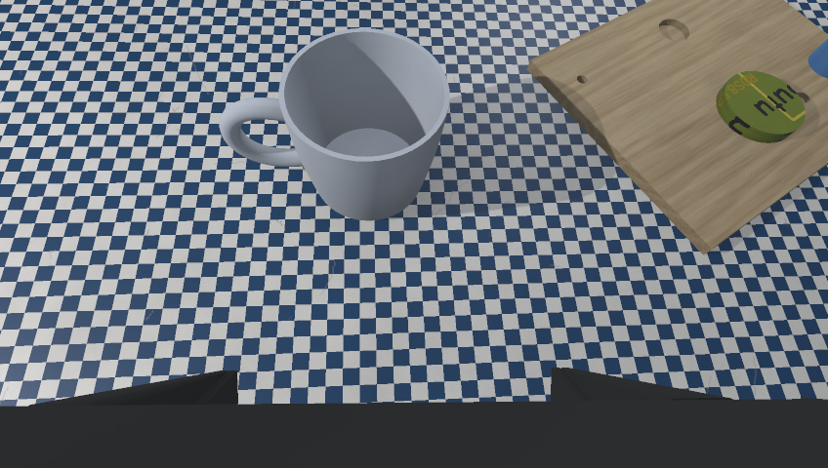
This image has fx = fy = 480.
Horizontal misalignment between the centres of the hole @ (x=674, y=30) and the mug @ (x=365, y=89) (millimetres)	238
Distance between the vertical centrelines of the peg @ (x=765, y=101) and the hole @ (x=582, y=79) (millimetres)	111
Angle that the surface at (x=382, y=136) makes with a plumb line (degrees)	90
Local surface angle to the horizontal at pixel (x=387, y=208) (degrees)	82
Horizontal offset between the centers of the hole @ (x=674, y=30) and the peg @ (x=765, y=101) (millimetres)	78
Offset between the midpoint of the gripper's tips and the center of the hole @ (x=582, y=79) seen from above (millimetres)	236
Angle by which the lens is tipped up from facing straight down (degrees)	25
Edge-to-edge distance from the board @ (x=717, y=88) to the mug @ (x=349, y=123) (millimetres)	98
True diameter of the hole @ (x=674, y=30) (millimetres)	21
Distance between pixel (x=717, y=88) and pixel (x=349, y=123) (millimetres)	239
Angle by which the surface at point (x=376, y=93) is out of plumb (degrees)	7
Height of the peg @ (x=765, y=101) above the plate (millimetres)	9
